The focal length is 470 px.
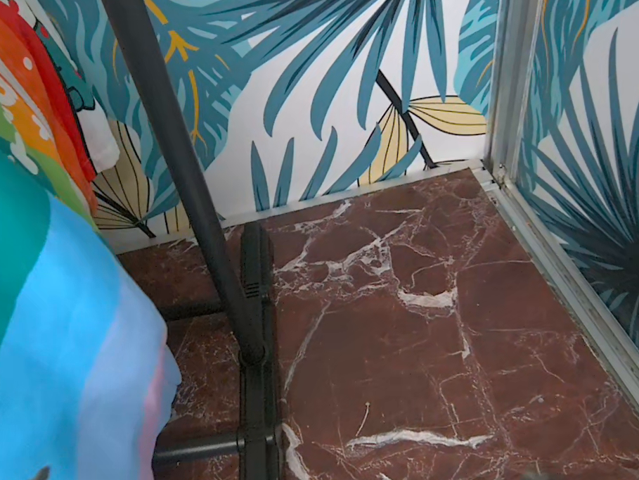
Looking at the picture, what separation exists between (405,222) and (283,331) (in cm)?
21.8

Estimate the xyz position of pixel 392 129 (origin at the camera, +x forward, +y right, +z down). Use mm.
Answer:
(679, 100, -147)

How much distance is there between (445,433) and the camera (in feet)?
1.489

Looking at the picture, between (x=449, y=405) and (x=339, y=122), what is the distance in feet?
1.205

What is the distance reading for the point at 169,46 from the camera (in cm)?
55.1

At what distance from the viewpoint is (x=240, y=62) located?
58.1cm

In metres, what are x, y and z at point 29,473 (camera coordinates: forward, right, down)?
(0.174, -0.111, 0.083)

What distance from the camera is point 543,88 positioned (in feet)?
1.966

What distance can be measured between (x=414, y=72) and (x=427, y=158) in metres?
0.133

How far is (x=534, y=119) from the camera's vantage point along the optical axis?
25.22 inches

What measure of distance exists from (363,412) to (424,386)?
0.216 feet

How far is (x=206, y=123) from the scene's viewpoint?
2.043ft

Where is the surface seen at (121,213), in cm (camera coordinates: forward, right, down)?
(68.3, -29.7, -3.7)

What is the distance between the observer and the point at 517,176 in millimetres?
717

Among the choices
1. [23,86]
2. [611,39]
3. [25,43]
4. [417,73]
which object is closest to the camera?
[23,86]

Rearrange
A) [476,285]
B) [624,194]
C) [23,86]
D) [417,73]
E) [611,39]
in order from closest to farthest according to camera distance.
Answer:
[23,86] < [611,39] < [624,194] < [476,285] < [417,73]

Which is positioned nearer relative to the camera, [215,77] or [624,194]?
[624,194]

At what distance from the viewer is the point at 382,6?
0.571 meters

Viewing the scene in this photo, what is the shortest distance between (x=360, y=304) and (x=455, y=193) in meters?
0.216

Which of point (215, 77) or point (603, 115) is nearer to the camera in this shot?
point (603, 115)

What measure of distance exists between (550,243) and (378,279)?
0.795 feet

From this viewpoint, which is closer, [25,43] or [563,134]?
[25,43]

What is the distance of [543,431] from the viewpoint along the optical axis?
0.446 metres
